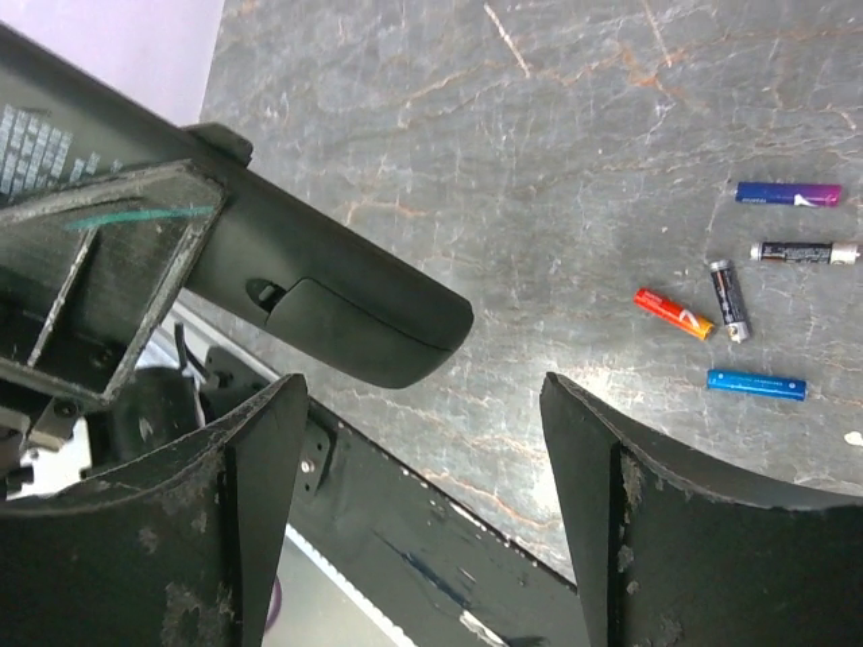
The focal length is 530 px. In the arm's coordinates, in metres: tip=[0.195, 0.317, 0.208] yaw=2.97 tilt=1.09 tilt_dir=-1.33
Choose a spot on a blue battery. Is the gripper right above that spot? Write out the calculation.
Blue battery: pixel (726, 380)
Where the gripper would land: (628, 371)
Offset right in the image ≈ 0.051 m
Offset up in the image ≈ -0.004 m
Image right, in the arm's axes = (cos(yaw), sin(yaw)) = (cos(2.97), sin(2.97)) = (-0.985, 0.171)
Image up, in the arm's axes = (-sin(yaw), cos(yaw)) = (-0.171, -0.985)
Move = offset right × image right + offset up × image up = 0.051 × (-0.985, 0.171) + (-0.004) × (-0.171, -0.985) = (-0.050, 0.013) m
Goal = tip + move = (0.195, 0.317) + (-0.050, 0.013) = (0.145, 0.330) m
Length of the move = √((-0.050)² + 0.013²) = 0.052 m
Lined up (within 0.02 m)? 0.052 ≥ 0.02, so no
